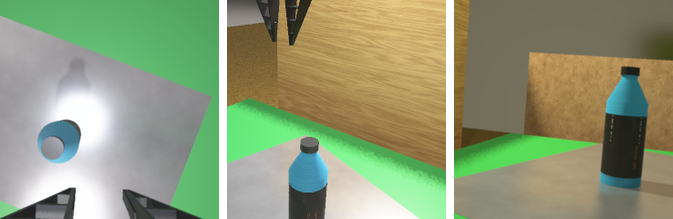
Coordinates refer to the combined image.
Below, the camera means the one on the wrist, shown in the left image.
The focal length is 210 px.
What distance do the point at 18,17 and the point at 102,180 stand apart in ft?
1.335

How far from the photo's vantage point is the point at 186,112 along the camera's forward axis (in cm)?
47.8

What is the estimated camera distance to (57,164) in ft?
1.455

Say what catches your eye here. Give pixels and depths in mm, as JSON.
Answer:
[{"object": "bottle", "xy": [56, 143], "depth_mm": 261}]

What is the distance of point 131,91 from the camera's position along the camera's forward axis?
466 mm

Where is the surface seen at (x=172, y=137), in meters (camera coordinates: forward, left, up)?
(0.473, -0.133, -0.062)

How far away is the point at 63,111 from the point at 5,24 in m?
0.234

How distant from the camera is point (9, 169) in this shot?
431 millimetres

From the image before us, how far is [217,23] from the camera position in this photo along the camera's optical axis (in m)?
0.490

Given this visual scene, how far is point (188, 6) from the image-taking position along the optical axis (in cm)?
48.4

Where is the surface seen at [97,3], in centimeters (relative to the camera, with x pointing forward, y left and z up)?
(46.2, 2.8, 23.7)

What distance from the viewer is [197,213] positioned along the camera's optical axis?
0.476m

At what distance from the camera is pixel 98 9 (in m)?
0.462
